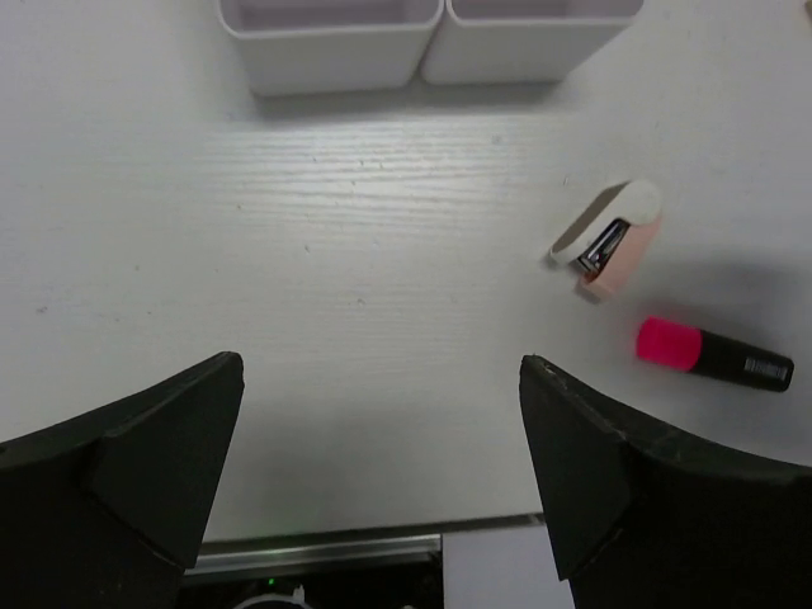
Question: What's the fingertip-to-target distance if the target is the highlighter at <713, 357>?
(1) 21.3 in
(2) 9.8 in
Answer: 2

